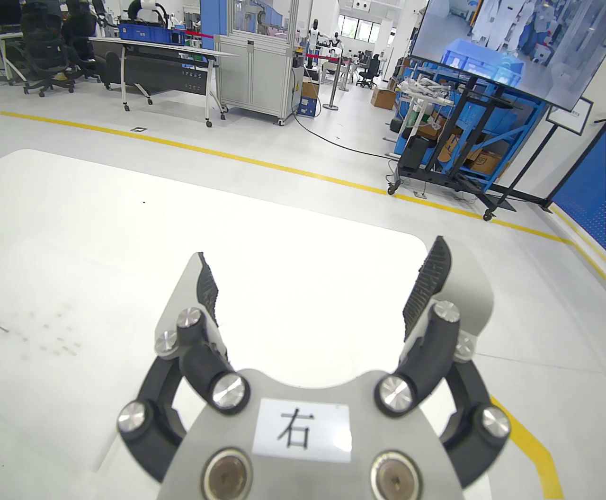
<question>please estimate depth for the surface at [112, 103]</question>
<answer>2.56 m or so.</answer>
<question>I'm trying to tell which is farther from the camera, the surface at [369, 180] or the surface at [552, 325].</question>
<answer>The surface at [369, 180] is the farther one.</answer>
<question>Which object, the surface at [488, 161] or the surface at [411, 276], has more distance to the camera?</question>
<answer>The surface at [488, 161].</answer>
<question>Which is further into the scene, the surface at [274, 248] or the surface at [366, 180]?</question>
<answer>The surface at [366, 180] lies farther out.</answer>
